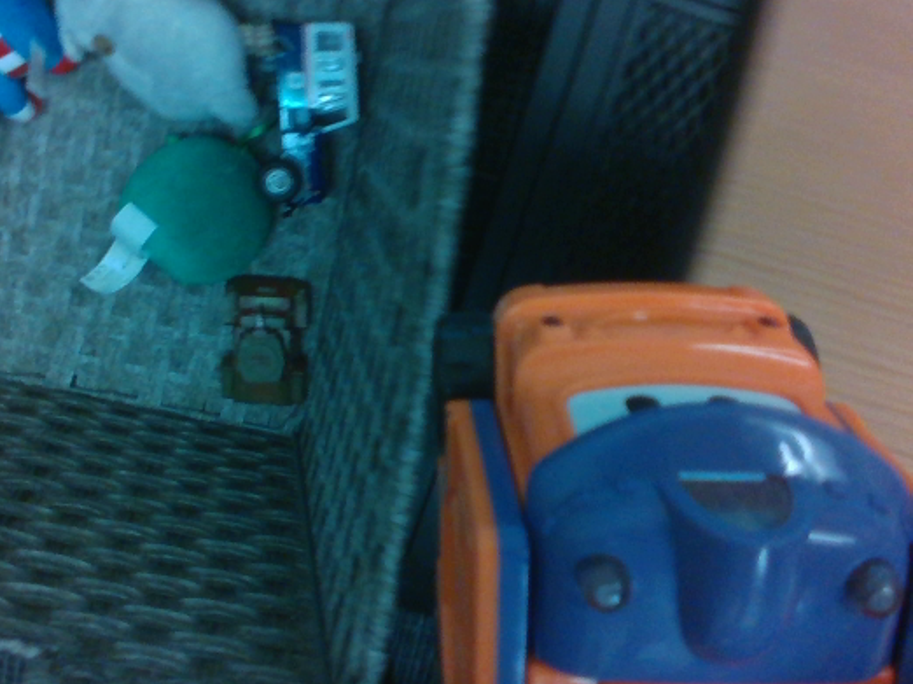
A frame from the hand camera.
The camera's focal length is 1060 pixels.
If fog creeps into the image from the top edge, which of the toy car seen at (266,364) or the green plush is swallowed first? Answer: the green plush
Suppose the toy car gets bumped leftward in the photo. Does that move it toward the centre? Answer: no
